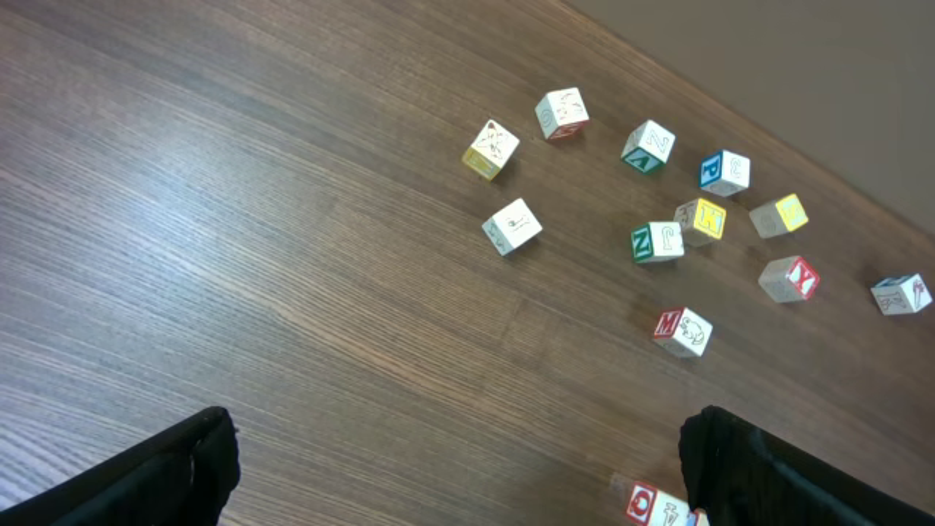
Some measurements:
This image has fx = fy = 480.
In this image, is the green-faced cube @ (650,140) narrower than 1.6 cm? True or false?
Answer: False
